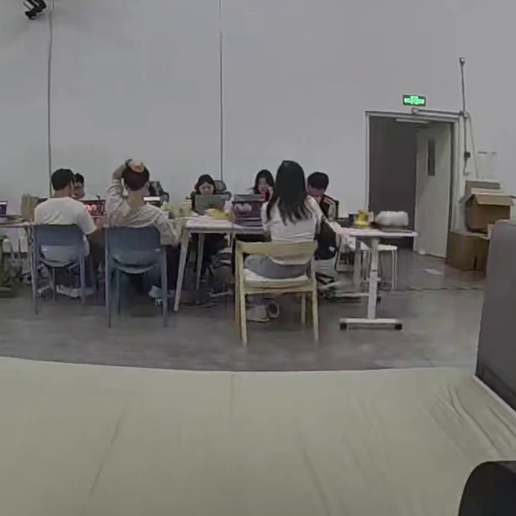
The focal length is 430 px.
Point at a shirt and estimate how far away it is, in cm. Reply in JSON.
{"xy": [121, 214], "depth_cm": 310.8}
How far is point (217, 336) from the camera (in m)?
3.150
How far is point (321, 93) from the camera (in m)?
5.701
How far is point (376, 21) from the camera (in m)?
5.464
